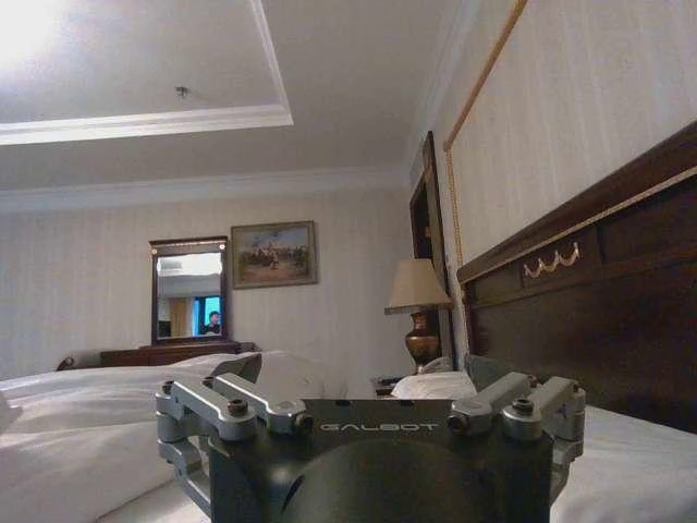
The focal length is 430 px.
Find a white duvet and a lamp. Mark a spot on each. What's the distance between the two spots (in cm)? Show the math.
White duvet: pixel (78, 452), depth ≈ 76.6 cm
Lamp: pixel (417, 291), depth ≈ 251.1 cm
Offset across the image ≈ 93.3 cm
Depth offset = 251.1 - 76.6 = 174.5 cm
Distance = √(offset across the image² + depth offset²) = √(93.3² + 174.5²) = 197.9 cm
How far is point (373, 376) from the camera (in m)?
3.783
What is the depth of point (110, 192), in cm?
411.7
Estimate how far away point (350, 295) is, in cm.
391.6
